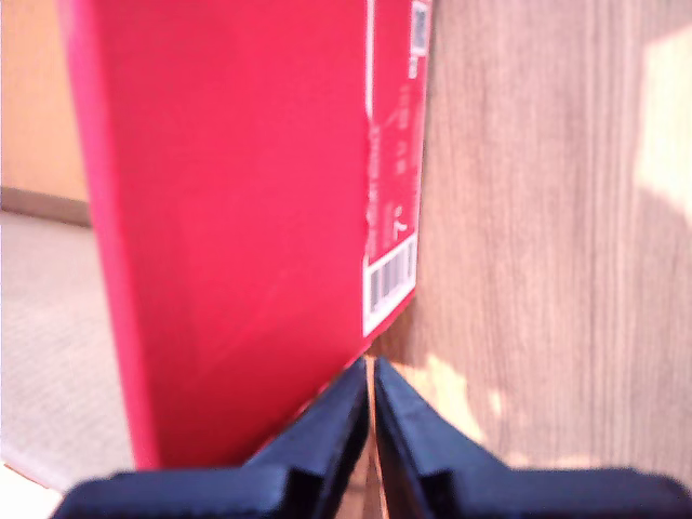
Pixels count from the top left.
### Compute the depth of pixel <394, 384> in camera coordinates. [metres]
0.112 m

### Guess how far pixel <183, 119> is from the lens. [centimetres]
6.7 cm

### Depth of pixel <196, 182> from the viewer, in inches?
2.8 in

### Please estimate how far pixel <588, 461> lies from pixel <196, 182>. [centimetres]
15.6 cm

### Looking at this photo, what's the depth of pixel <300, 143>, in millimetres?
92 mm

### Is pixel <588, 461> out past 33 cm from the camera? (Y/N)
N

